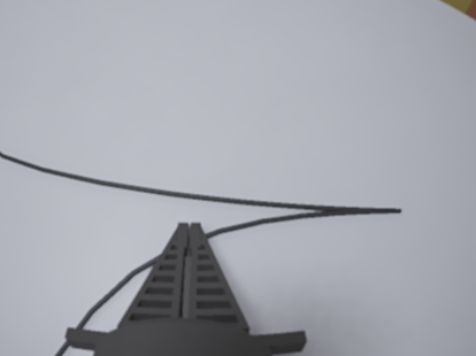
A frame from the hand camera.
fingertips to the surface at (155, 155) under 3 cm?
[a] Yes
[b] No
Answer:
b
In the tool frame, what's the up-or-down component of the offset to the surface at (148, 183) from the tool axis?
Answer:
up: 0.9 cm
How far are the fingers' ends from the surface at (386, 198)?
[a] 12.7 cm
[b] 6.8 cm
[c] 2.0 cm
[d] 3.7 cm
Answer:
a
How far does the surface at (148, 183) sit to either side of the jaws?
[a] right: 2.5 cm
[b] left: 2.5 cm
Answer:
b
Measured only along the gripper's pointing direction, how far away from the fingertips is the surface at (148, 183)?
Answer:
2.8 cm
